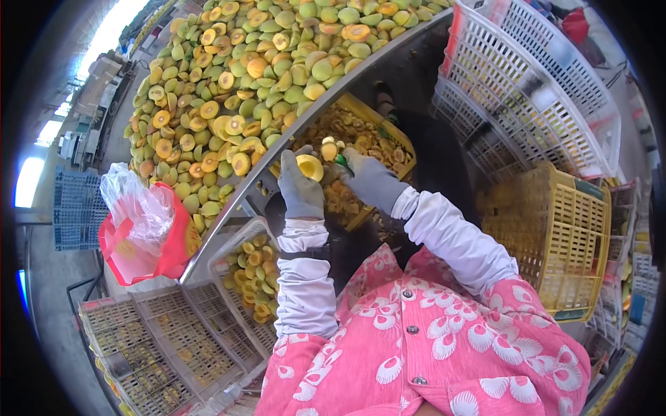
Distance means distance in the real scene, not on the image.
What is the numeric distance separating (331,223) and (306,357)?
0.464m

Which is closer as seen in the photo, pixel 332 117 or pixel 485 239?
pixel 485 239

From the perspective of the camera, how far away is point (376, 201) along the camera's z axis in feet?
1.094

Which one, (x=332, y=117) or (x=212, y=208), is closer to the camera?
(x=212, y=208)

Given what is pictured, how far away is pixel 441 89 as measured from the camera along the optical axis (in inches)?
22.81

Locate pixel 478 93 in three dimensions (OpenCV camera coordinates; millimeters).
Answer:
(383, -347, 431)

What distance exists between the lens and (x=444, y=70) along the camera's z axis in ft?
1.538

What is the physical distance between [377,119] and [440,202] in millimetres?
377

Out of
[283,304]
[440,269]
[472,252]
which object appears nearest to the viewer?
[472,252]

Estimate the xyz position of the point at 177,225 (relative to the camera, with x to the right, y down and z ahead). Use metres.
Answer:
(-0.360, 0.018, 0.365)

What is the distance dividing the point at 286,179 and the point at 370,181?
0.138 metres

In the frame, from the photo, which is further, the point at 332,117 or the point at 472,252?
the point at 332,117

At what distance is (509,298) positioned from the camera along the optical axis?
0.190 meters

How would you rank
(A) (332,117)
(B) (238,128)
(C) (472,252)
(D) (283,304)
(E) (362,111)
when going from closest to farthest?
(C) (472,252) → (D) (283,304) → (B) (238,128) → (E) (362,111) → (A) (332,117)

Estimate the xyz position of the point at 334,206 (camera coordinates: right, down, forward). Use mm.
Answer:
(-21, -32, 647)

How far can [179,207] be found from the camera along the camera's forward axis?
1.234ft

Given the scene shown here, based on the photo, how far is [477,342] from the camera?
0.518 feet

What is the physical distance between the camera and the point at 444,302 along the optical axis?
259 mm

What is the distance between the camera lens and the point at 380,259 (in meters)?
0.471

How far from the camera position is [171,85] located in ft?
1.313

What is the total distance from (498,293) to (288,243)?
0.312 m

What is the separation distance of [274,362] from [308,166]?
33.1 cm

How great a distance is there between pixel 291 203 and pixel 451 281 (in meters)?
0.334
